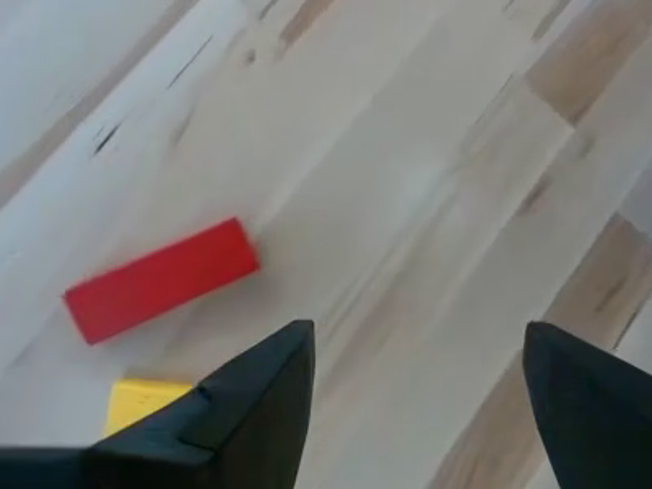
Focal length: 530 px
Operator: which is nearer, the red block @ (161, 278) or pixel (651, 158)
Robot: The red block @ (161, 278).
Operator: From the camera, how far is pixel (56, 171)? A rough figure will do.
Robot: Approx. 24 cm.
Operator: What distance is there between pixel (651, 158) and the red block @ (161, 278)? A rough figure will do.
Robot: Approx. 25 cm.
Operator: Depth estimate for pixel (304, 254), please. A rough figure will do.
Robot: Approx. 25 cm.
Operator: What is the distance between the camera and pixel (339, 220)? A rough figure will do.
Robot: Approx. 25 cm.
Operator: What's the range from the camera to pixel (288, 247)? A rough figure will do.
Robot: Approx. 25 cm.
